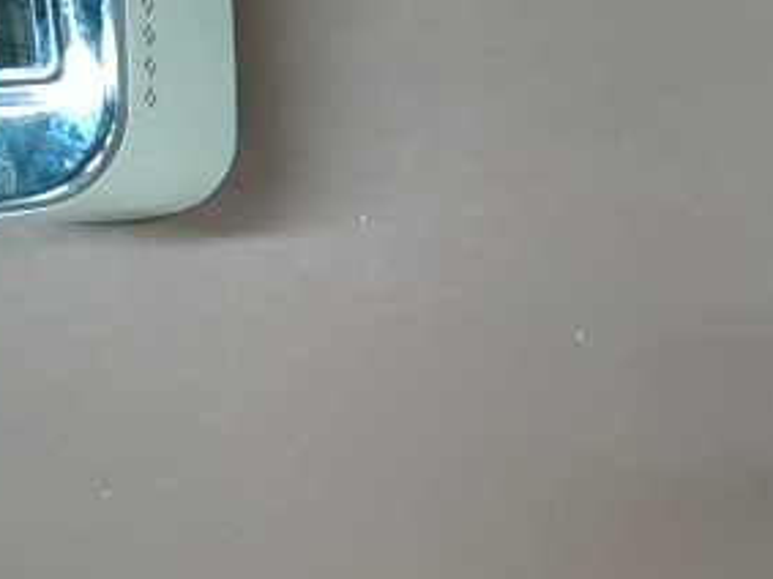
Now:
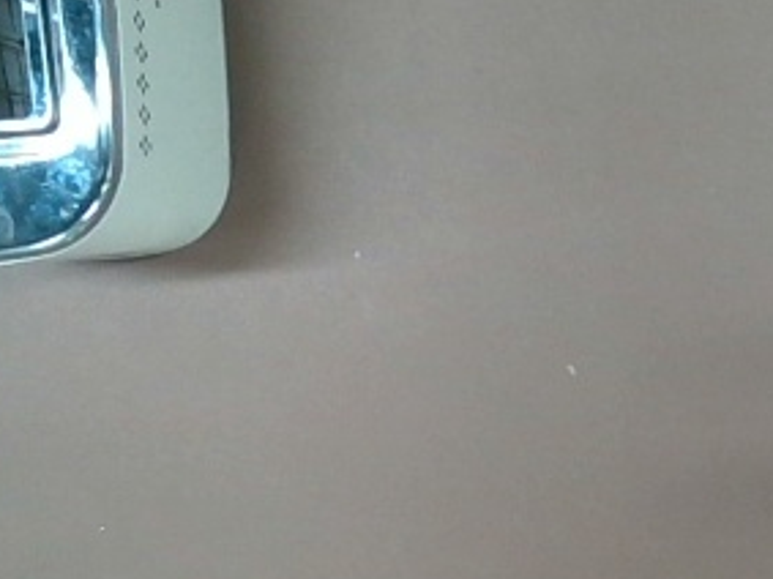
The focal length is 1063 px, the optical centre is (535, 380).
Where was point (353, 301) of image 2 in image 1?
[360, 265]
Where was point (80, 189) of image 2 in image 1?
[85, 139]
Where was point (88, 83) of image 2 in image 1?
[93, 31]
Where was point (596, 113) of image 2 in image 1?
[607, 76]
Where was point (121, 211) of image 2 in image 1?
[126, 165]
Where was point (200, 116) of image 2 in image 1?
[207, 73]
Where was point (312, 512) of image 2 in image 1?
[317, 478]
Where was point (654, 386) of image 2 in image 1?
[663, 353]
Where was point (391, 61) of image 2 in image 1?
[400, 22]
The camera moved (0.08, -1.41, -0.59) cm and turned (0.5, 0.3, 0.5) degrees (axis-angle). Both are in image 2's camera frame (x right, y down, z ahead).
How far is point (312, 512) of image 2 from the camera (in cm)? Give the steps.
Match in image 1: (317, 478)
Lens distortion: small
Corrected for the turn = (317, 478) rotated by (-0.5, -0.3, -0.5) degrees = (312, 489)
Disparity in y = 489 − 512 = -23 px
Pixels from centre = 489 − 380 = 109 px
Depth = (focal length × move down − pixels from centre × move ahead) / disparity = (1063 × (-1.41) − 109 × (-0.59)) / (-23) = (-1498.83 − (-64.31)) / (-23) = -1434.52 / (-23) = 62.4 cm
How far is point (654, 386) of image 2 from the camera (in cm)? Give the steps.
Match in image 1: (663, 353)
Lens distortion: small
Corrected for the turn = (663, 353) rotated by (-0.5, -0.3, -0.5) degrees = (657, 361)
Disparity in y = 361 − 386 = -25 px
Pixels from centre = 361 − 380 = -19 px
Depth = (focal length × move down − pixels from centre × move ahead) / disparity = (1063 × (-1.41) − (-19) × (-0.59)) / (-25) = (-1498.83 − 11.21) / (-25) = -1510.04 / (-25) = 60.4 cm
